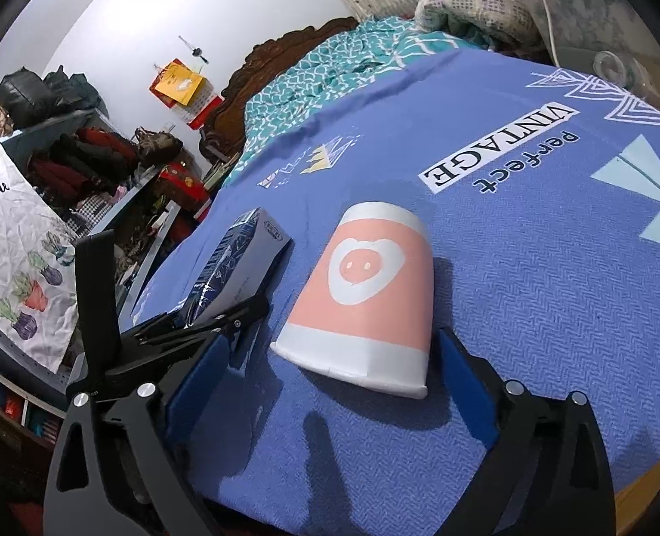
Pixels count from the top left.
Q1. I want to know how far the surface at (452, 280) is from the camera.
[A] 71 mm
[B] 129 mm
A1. B

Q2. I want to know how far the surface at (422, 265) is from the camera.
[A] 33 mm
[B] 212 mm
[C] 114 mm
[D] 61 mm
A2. C

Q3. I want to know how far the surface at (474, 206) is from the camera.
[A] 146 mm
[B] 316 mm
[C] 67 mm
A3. A

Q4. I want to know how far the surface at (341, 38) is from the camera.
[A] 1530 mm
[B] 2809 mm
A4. A

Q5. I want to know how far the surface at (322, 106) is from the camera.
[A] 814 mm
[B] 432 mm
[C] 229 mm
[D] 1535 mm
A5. A

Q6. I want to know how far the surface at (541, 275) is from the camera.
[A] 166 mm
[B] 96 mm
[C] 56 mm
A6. B

